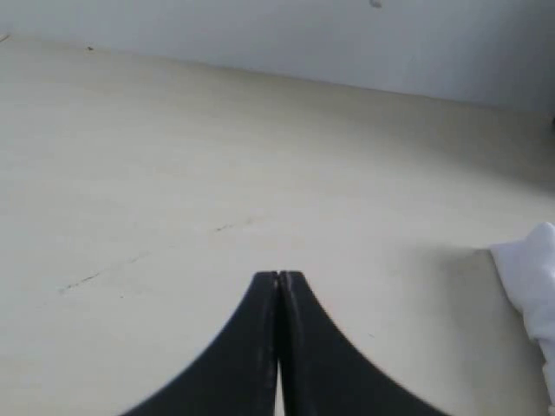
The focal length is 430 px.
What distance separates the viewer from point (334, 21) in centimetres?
61.0

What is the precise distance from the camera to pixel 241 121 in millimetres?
535

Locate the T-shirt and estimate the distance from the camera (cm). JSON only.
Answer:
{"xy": [533, 277], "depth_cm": 34.5}

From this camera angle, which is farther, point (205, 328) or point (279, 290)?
point (205, 328)

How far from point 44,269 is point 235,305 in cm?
14.2

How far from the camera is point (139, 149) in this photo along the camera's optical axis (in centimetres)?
45.4

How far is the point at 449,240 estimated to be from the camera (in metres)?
0.407

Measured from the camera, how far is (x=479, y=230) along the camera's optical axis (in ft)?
1.399

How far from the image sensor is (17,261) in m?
0.318

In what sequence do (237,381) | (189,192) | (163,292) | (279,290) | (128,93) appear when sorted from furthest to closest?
1. (128,93)
2. (189,192)
3. (163,292)
4. (279,290)
5. (237,381)

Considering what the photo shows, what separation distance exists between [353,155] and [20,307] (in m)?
0.362

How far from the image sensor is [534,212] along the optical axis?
0.464 metres

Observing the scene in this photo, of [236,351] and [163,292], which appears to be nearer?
[236,351]

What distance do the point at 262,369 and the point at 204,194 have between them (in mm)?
347

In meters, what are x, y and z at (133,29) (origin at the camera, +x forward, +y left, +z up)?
(0.627, 0.208, 0.233)

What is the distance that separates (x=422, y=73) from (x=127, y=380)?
58.1 centimetres

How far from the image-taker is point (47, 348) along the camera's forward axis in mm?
268

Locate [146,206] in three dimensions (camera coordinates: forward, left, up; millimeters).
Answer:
(384, 117, -16)
